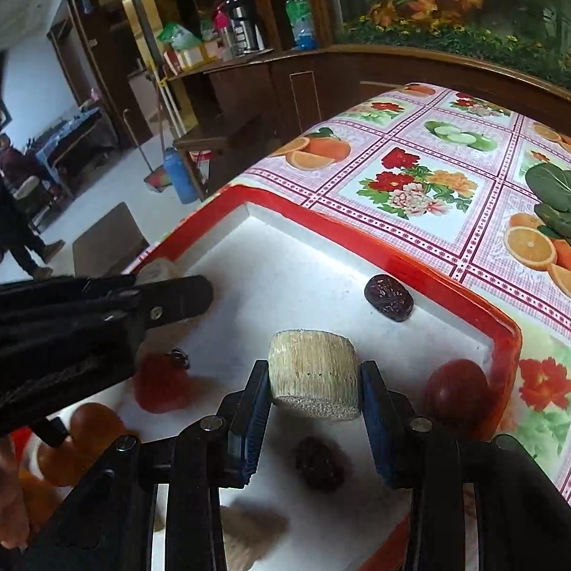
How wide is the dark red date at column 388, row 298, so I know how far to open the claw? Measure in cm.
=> Close to 1.9 cm.
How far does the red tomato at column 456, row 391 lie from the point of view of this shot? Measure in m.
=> Close to 0.101 m.
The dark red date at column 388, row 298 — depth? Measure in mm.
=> 143 mm, roughly.
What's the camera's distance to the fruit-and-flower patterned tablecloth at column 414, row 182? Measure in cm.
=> The depth is 22.0 cm.
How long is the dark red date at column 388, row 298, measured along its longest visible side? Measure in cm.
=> I make the dark red date at column 388, row 298 about 2.8 cm.
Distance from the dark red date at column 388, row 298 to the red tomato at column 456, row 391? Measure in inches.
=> approx 2.3 in
